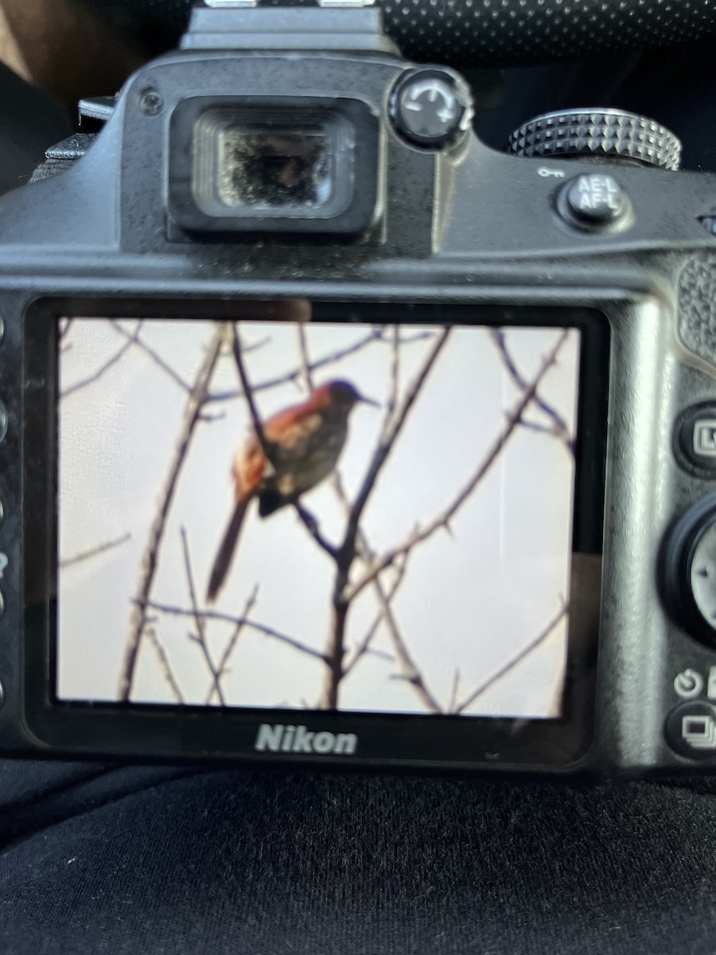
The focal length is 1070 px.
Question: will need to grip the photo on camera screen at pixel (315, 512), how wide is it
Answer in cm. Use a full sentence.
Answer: Edge to edge, the photo on camera screen at pixel (315, 512) spans 6.1 cm.

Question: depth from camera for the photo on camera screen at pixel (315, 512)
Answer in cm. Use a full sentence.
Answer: The range from the camera to the photo on camera screen at pixel (315, 512) is 12.8 cm.

